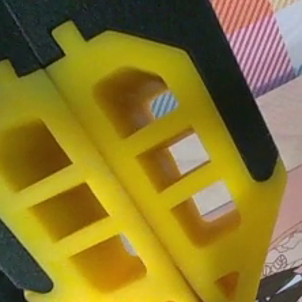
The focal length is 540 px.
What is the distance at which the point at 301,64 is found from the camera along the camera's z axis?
2.560 feet

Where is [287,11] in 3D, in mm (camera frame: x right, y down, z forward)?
(194, -197, 752)

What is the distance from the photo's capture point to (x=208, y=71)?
8.2 centimetres

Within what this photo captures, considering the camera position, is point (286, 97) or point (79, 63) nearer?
point (79, 63)

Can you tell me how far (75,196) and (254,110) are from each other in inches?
1.40

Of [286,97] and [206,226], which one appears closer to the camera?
[206,226]

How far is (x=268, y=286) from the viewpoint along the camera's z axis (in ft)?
0.840

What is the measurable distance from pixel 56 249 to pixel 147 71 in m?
0.034

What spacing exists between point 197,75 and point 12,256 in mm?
44

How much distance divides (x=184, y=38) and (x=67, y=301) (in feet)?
0.165

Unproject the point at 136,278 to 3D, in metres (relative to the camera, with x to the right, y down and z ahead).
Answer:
(-0.002, 0.023, 0.096)

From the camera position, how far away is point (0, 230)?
91 mm

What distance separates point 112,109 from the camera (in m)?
0.086

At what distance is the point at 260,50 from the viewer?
2.511 ft

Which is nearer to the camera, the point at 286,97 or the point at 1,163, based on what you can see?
the point at 1,163

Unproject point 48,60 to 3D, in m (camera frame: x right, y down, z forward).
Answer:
(-0.015, -0.013, 0.081)

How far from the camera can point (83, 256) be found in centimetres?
9.6

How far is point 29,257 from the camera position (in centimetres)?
9.3

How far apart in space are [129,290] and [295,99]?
1.918 feet

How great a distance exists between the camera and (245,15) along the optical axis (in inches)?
29.34

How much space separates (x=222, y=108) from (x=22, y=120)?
1.20 inches
